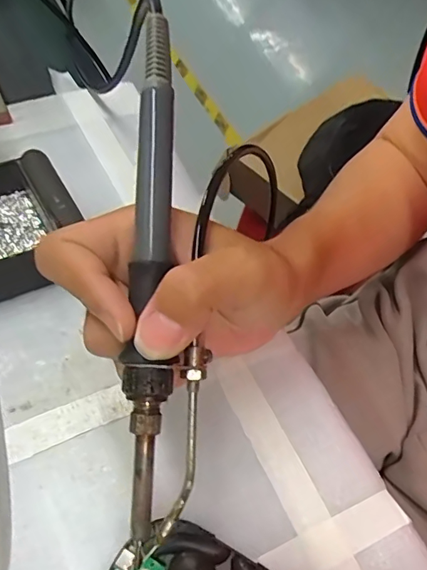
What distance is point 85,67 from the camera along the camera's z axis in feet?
1.42

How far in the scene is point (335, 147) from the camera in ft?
2.36

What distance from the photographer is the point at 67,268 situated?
0.18 metres

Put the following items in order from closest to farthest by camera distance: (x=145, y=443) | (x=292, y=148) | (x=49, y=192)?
(x=145, y=443) → (x=49, y=192) → (x=292, y=148)

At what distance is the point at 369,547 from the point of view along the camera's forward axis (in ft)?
0.63

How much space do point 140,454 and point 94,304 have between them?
0.06 meters

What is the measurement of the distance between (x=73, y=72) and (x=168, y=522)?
382 millimetres

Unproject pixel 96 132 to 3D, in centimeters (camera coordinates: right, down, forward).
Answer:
(-8.5, -10.7, 37.5)

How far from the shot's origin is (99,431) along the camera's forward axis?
0.743ft

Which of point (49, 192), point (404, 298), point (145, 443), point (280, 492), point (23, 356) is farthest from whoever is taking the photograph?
point (404, 298)

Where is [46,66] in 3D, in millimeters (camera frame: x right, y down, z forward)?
(-132, -168, 424)

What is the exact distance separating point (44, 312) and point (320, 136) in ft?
1.93

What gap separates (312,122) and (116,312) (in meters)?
0.73

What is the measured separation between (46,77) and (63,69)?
1.6cm

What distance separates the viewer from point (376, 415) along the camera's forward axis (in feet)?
1.13

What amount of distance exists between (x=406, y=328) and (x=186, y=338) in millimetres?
269

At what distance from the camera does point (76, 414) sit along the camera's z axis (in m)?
0.23

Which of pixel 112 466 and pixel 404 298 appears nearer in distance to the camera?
pixel 112 466

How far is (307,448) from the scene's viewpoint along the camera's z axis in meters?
0.22

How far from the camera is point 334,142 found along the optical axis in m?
0.72

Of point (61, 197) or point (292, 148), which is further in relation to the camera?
point (292, 148)

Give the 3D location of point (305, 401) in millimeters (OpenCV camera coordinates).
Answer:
(51, 65, 242)
